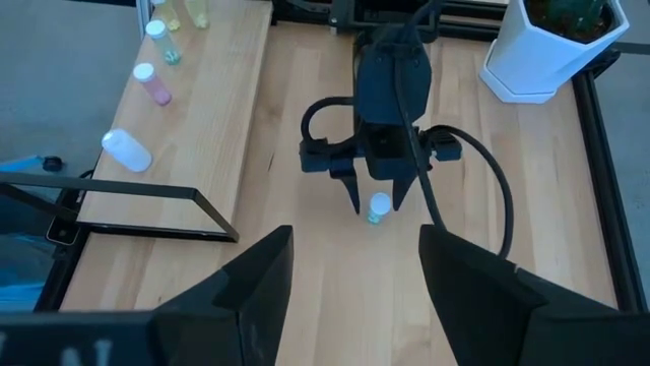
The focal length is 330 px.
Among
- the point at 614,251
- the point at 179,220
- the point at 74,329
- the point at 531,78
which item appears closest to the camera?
the point at 74,329

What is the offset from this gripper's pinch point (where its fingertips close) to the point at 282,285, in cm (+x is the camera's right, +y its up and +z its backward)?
(-2.2, -1.0, 2.1)

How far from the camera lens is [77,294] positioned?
42.2cm

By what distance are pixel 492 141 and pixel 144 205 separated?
515 millimetres

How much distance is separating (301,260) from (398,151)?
214mm

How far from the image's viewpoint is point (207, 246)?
1.465 feet

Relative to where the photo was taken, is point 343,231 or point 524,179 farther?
point 524,179

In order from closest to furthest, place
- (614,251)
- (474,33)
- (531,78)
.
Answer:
1. (614,251)
2. (531,78)
3. (474,33)

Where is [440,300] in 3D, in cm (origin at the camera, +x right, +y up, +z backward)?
(3.2, -3.3, -8.9)

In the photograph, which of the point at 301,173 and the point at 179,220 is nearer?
the point at 179,220

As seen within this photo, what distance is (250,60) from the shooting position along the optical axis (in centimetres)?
51.3

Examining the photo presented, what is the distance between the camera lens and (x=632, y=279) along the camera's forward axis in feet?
1.383

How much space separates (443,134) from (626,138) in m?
1.730

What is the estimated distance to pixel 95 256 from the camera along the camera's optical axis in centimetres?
44.0

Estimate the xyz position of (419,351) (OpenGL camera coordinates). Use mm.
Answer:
(119, -212, -402)

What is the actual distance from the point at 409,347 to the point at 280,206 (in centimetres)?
24.8

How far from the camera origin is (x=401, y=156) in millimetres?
307

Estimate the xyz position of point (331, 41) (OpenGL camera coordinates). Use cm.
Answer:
(1.3, 25.1, -58.9)

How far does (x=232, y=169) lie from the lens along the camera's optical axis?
0.441m

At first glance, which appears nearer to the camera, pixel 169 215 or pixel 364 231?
pixel 169 215

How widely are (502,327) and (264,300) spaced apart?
4.9 cm

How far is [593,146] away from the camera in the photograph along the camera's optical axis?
50.1cm

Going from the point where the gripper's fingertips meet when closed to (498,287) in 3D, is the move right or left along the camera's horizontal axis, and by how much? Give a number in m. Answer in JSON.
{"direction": "right", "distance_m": 0.024}

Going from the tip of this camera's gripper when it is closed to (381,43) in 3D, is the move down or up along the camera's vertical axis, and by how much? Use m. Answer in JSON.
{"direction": "up", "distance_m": 0.121}

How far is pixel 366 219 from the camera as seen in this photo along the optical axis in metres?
0.465

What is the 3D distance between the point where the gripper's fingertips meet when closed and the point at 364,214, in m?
0.363

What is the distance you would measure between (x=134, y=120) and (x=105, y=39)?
1646mm
